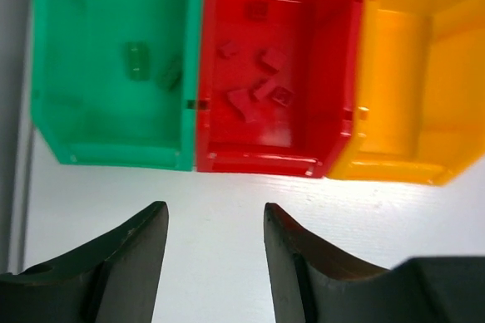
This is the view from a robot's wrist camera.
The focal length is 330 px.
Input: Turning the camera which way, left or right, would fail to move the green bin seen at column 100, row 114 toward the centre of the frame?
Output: right
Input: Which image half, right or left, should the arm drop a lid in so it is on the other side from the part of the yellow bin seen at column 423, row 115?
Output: left
